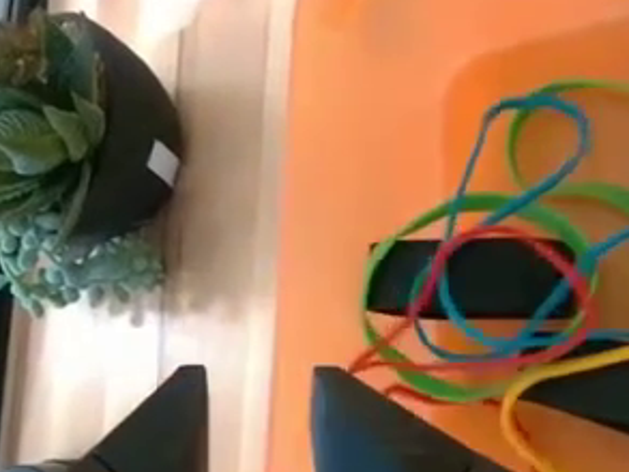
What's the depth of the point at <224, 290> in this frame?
28.5 centimetres
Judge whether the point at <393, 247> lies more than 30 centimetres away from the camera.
no
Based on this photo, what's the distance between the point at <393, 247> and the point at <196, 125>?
14.7 centimetres
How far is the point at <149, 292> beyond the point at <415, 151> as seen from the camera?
7.6 centimetres
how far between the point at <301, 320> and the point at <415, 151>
7.9 centimetres
